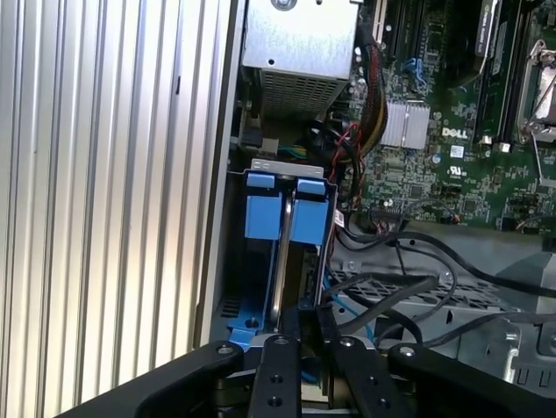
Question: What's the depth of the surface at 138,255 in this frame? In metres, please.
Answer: 0.368

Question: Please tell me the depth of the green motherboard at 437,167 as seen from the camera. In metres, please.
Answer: 0.355

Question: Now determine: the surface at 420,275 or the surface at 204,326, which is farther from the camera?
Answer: surface at 420,275

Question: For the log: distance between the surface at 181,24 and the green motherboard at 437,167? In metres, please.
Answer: 0.300

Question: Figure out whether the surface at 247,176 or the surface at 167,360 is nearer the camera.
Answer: surface at 247,176

